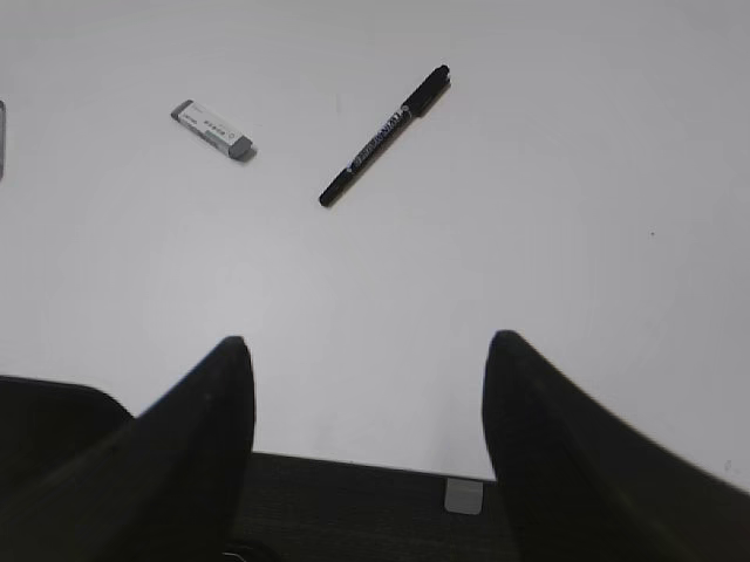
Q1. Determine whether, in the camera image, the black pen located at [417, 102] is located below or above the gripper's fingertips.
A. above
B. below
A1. A

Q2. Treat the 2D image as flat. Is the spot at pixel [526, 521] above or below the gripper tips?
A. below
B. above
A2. A

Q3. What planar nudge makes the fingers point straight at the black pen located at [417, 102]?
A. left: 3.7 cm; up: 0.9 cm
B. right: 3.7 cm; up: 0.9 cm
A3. B

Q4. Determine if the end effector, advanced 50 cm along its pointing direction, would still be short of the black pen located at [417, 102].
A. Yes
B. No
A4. B

